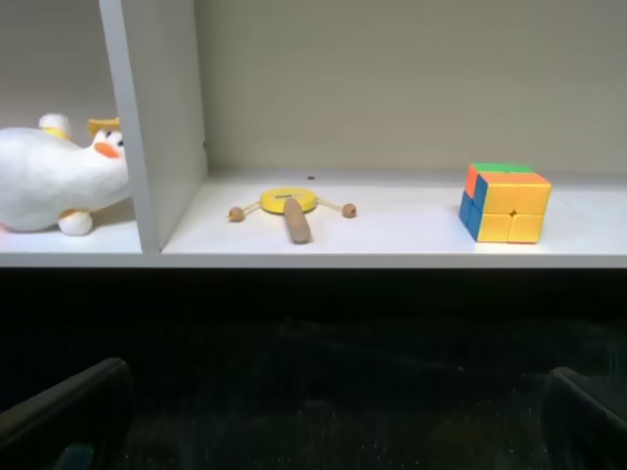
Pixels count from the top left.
how far away is the surface at (235, 166) from the camera in this shot

It's about 498 mm away.

Say which is more distant from the camera: the surface at (324, 38) or the surface at (332, 391).

The surface at (324, 38) is the more distant one.

how far the surface at (332, 391) from the surface at (324, 38)

approx 339 mm

How far away does the surface at (190, 106) sit from the point where this was shot?

It's about 402 mm away.

Can you estimate how far the surface at (190, 106) is from the surface at (305, 255)?

Best guess: 193 mm.

How far is the surface at (619, 278) beyond the surface at (305, 255) as seen from the camera?

The surface at (619, 278) is 115 mm farther back.

Taking depth into account, what's the distance between the surface at (481, 319) and the surface at (619, 278)?

Approximately 181 mm.

